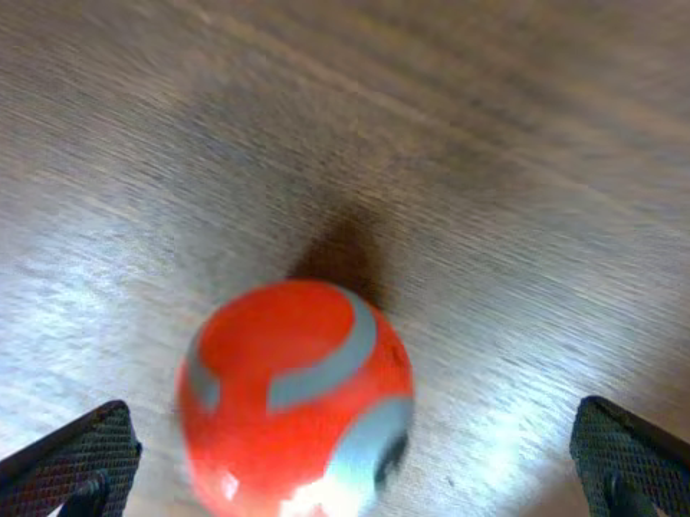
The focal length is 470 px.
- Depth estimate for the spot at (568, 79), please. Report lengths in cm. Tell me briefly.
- About 10.7 cm from the camera.
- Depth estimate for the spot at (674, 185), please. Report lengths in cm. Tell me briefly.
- About 11.1 cm from the camera.
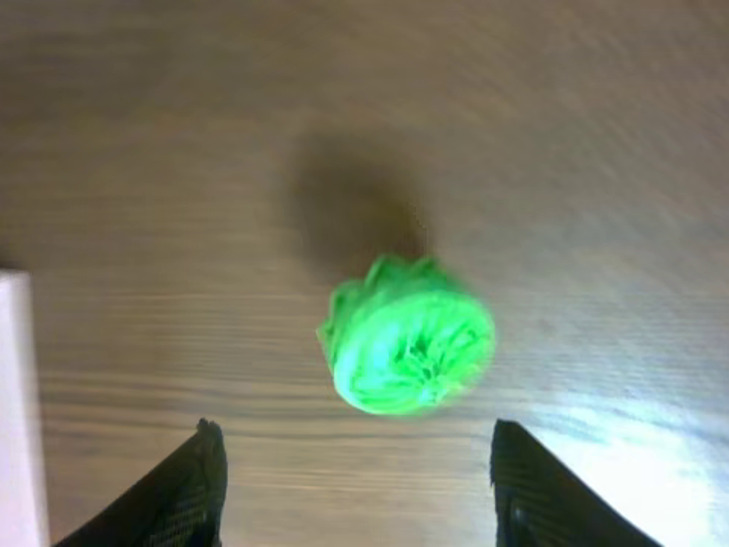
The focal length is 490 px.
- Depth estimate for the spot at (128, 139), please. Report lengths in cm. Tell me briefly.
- About 20.0 cm from the camera.
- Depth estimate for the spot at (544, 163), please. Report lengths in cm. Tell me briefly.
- About 18.5 cm from the camera.
